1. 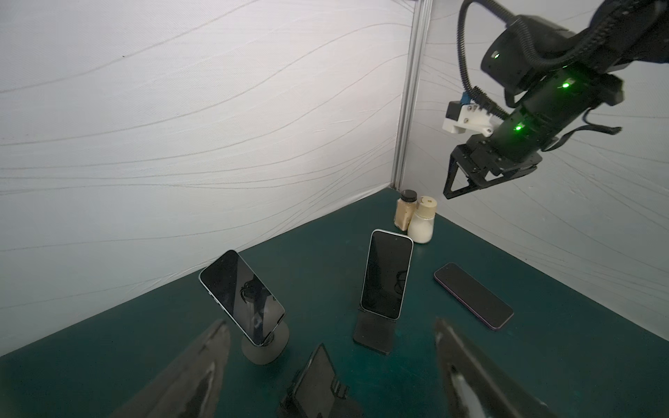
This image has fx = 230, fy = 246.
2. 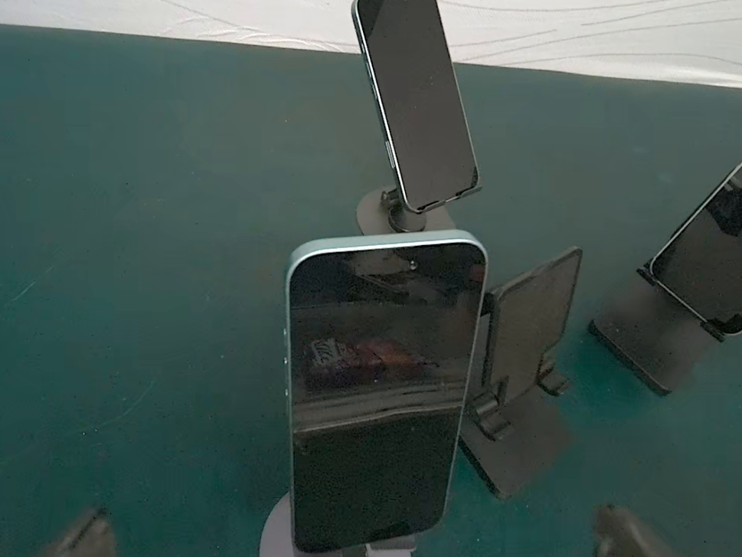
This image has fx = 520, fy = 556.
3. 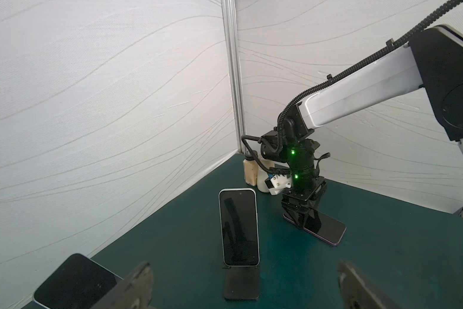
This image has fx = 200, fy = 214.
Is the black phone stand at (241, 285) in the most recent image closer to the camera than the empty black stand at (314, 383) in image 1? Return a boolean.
false
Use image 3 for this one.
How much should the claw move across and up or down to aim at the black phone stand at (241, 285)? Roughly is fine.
0.00 meters to the left / 0.30 meters down
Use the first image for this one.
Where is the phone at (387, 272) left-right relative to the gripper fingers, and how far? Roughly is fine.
0.10 meters to the right
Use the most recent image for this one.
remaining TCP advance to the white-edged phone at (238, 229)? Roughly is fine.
0.23 meters
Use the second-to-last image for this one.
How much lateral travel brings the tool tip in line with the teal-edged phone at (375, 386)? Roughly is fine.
0.01 meters to the right
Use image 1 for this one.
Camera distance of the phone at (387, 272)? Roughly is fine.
0.41 meters
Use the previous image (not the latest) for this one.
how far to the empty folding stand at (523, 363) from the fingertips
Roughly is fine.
0.23 meters
